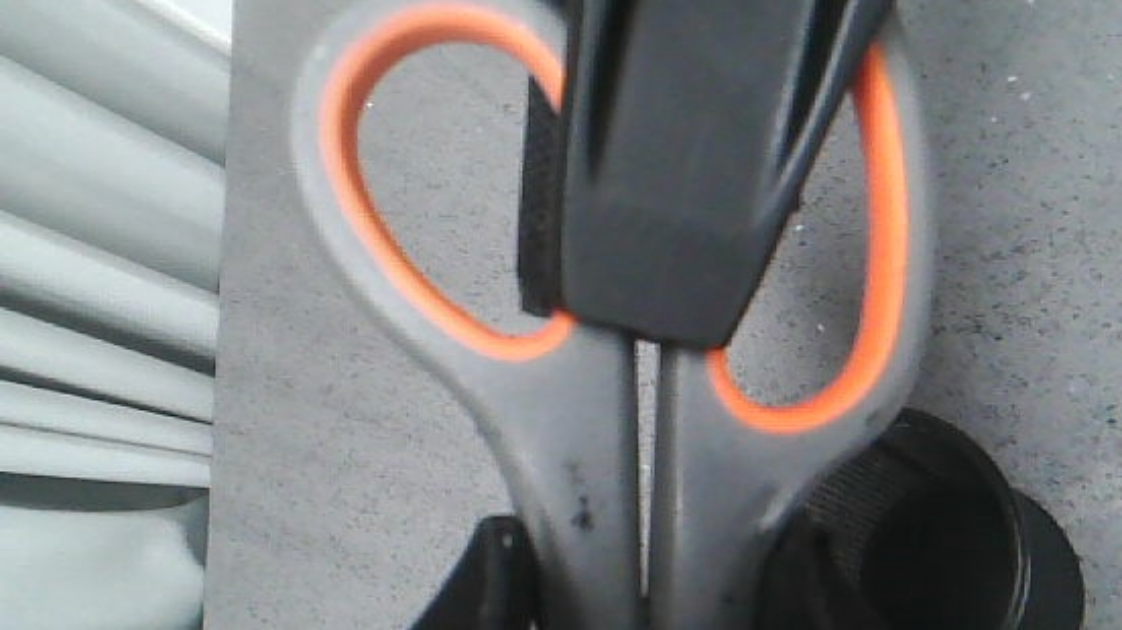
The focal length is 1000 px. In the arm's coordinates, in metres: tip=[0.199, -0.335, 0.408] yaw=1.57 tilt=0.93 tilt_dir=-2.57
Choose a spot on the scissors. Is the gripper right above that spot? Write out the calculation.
Scissors: at (612, 478)
Going straight down, the gripper lands at: (648, 598)
Offset right in the picture ≈ 0.006 m (as if seen from straight overhead; perspective puts the point's pixel left of the landing spot)
Offset up in the picture ≈ 0.010 m
Picture right, in the arm's axes = (cos(yaw), sin(yaw)) = (cos(1.57), sin(1.57)) = (0.001, 1.000)
Picture up, in the arm's axes = (-sin(yaw), cos(yaw)) = (-1.000, 0.001)
Move = offset right * picture right + offset up * picture up = 0.006 * (0.001, 1.000) + 0.010 * (-1.000, 0.001) = (-0.010, 0.006) m
Goal = tip + move = (0.199, -0.335) + (-0.010, 0.006) = (0.189, -0.329) m
Distance to move = sqrt((-0.010)^2 + 0.006^2) = 0.012 m
Lined up (within 0.02 m)? 0.012 < 0.02, so yes
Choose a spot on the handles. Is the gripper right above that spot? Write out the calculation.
Handles: at (879, 232)
Going straight down, the gripper lands at: (648, 598)
Offset right in the picture ≈ 0.031 m
Offset up in the picture ≈ 0.039 m
Picture right, in the arm's axes = (cos(yaw), sin(yaw)) = (cos(1.57), sin(1.57)) = (0.001, 1.000)
Picture up, in the arm's axes = (-sin(yaw), cos(yaw)) = (-1.000, 0.001)
Move = offset right * picture right + offset up * picture up = 0.031 * (0.001, 1.000) + 0.039 * (-1.000, 0.001) = (-0.039, 0.031) m
Goal = tip + move = (0.199, -0.335) + (-0.039, 0.031) = (0.160, -0.304) m
Distance to move = sqrt((-0.039)^2 + 0.031^2) = 0.050 m
Lined up (within 0.02 m)? 0.050 >= 0.02, so no
